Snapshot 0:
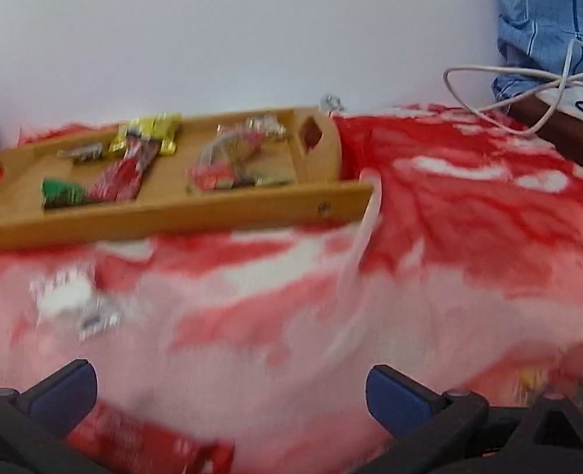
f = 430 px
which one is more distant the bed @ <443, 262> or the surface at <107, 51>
the surface at <107, 51>
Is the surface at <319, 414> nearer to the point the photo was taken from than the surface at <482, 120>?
yes
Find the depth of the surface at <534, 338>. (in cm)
about 18.6cm
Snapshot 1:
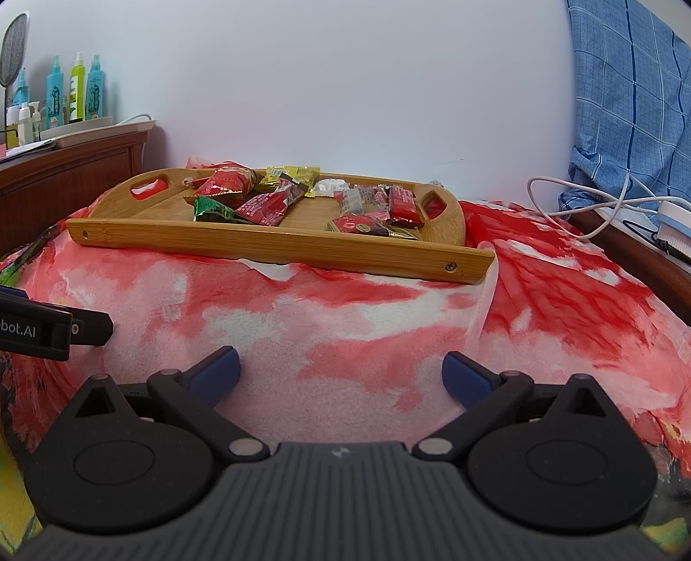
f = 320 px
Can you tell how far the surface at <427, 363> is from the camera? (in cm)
about 15.8cm
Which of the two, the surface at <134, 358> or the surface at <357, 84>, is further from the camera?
the surface at <357, 84>
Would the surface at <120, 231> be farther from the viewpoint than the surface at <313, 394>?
yes
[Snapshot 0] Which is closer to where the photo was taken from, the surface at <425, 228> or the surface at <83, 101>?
the surface at <425, 228>
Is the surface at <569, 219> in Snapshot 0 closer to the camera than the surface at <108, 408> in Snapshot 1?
no
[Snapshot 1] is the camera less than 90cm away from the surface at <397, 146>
yes
